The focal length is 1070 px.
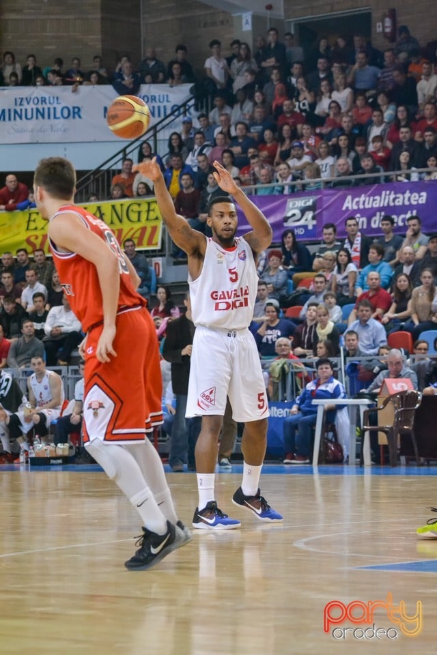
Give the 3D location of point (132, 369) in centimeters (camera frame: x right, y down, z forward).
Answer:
(-42, 21, 523)

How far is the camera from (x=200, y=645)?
331 centimetres

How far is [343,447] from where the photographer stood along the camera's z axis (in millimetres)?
15734

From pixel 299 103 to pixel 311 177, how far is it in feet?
9.78

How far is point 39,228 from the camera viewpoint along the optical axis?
23.6 metres

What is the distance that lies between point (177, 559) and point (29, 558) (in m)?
0.79

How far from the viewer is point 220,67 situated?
2589 cm

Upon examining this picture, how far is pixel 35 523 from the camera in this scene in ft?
24.5

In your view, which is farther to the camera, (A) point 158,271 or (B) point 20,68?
(B) point 20,68

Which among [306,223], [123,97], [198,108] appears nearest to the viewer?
[123,97]

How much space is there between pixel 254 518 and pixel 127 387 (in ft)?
9.33

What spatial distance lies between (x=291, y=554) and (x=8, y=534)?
6.94ft

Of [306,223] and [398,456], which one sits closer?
[398,456]

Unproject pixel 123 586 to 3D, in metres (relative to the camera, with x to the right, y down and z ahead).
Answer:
(-0.41, 1.10, 4.55)

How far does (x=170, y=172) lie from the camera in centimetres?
2328

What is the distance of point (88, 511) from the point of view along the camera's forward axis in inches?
334

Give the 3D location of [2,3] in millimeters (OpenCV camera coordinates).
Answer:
(-5928, -8887, 29375)

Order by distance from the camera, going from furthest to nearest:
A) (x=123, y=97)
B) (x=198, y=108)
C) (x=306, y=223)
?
1. (x=198, y=108)
2. (x=306, y=223)
3. (x=123, y=97)

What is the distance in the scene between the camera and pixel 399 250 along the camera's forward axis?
17922 mm

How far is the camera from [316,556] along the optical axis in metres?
5.41

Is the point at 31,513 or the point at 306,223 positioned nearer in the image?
the point at 31,513

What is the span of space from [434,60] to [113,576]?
1988 cm

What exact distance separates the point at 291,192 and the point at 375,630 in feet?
59.0
